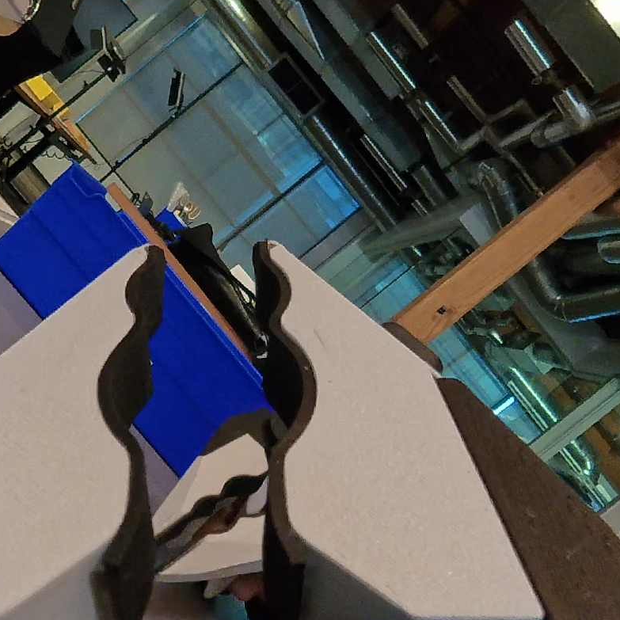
The direct distance between the blue bin seen at (66, 241) and the spot at (1, 269) works out to 57 mm.
The spot at (24, 326) and the spot at (59, 239) are 82 mm apart.
distance from the spot at (473, 59) to the spot at (26, 277) is roughly 4621 mm
Looking through the camera, the blue bin seen at (66, 241) is about 482 mm away.
The range from the camera to the spot at (1, 269) is 479 mm.
In this image, the depth of the spot at (26, 277) is roughly 482 mm.
Seen from the camera, the spot at (473, 59) lies at a depth of 4596 mm.
Of the spot at (59, 239) and the spot at (542, 324), the one sitting further away is the spot at (542, 324).
